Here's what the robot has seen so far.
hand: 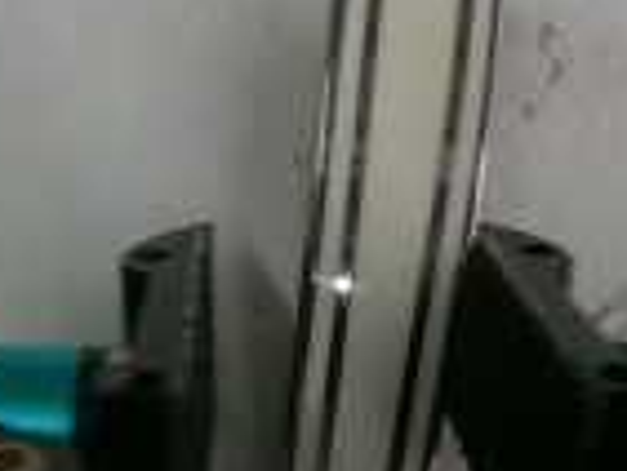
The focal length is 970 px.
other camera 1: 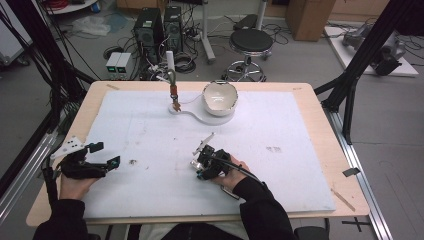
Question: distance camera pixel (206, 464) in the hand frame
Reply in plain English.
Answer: The camera is 82 mm from pixel (206, 464) in the hand frame.

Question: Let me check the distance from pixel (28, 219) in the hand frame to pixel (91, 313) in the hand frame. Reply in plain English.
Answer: About 14 mm.

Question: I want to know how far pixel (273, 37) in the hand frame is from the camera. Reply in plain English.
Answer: 119 mm, roughly.

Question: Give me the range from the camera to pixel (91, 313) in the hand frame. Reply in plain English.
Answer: 111 mm.

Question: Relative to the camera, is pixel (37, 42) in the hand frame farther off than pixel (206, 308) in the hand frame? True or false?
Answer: True

